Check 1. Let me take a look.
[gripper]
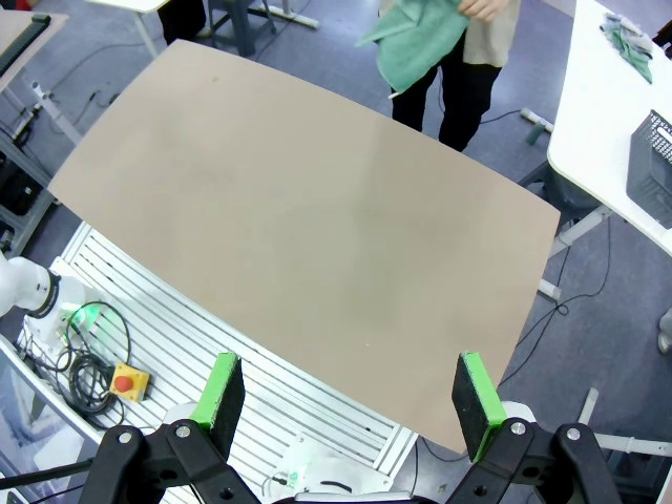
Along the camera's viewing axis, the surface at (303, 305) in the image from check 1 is 0.73 meters out.
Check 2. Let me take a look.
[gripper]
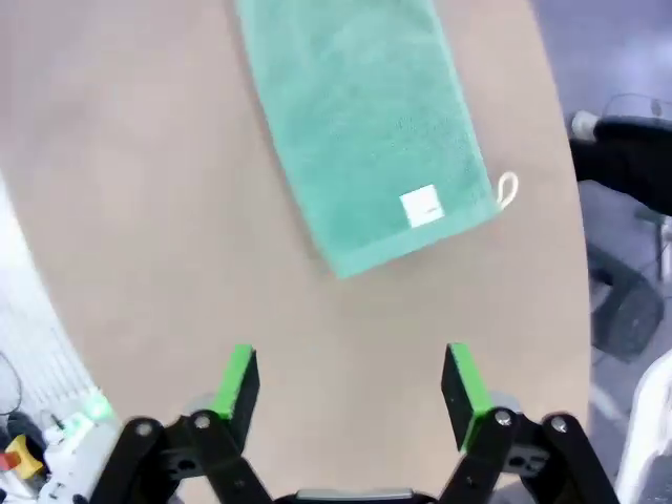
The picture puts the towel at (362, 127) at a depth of 0.32 meters.
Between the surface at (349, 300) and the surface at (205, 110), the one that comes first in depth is the surface at (205, 110).
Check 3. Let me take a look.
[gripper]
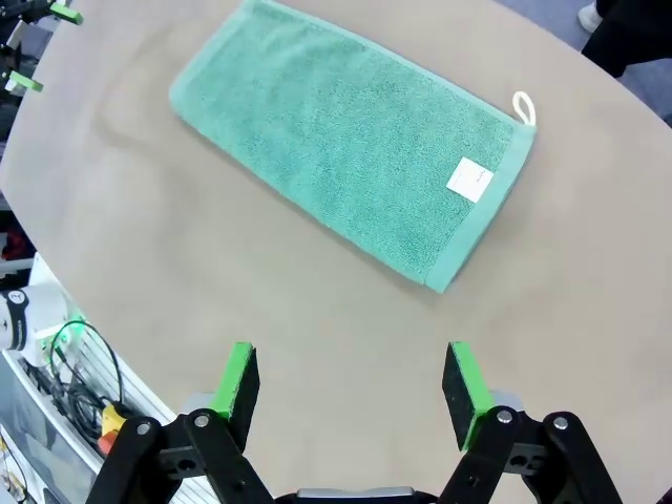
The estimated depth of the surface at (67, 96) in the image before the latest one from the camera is 0.29 meters.
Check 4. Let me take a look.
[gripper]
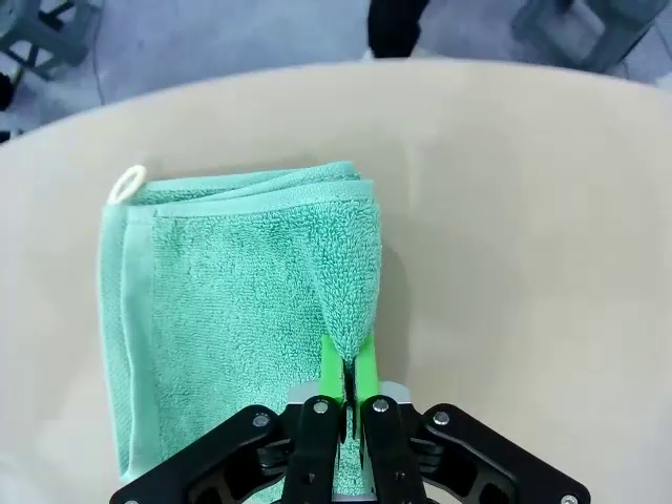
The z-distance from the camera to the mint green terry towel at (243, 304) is 0.16 meters.
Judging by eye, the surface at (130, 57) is 1.22 meters from the camera.
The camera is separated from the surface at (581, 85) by 0.18 meters.
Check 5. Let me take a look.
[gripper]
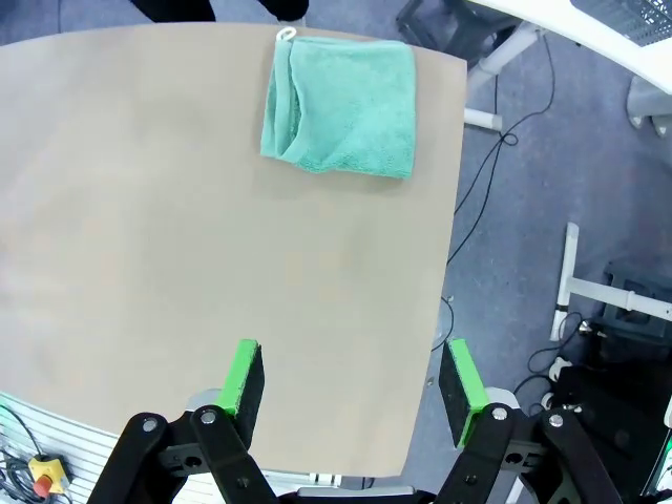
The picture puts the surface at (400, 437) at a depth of 0.49 meters.
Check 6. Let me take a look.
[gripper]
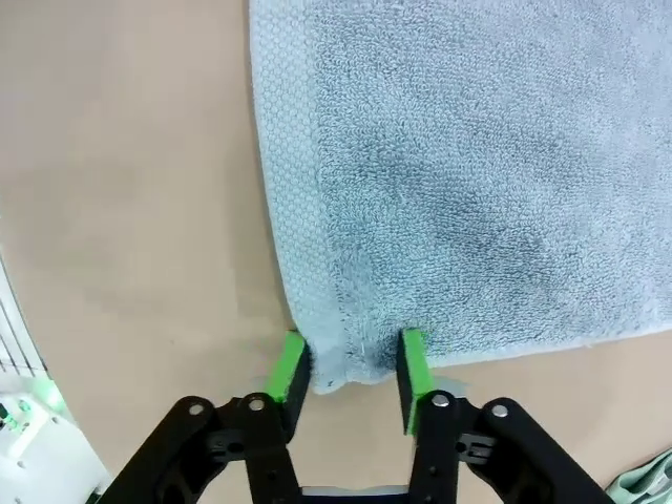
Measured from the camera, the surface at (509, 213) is 0.13 meters away.
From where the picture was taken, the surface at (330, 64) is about 0.11 meters away.
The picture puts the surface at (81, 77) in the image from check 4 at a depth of 1.27 meters.
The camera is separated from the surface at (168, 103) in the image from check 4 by 0.22 meters.
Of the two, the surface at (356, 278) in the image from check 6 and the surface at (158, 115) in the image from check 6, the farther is the surface at (356, 278) in the image from check 6.
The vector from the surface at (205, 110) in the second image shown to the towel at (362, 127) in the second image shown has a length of 0.14 meters.
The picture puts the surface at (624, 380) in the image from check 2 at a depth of 1.55 meters.
